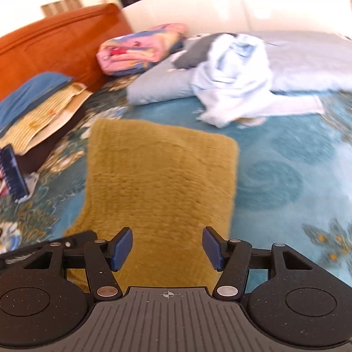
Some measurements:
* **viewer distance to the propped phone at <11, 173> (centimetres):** 45.0
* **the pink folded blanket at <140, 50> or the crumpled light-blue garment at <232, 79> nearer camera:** crumpled light-blue garment
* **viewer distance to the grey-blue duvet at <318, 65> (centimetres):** 41.6
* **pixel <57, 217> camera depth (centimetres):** 37.1
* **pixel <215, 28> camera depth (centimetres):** 144.1
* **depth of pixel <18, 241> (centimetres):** 35.3
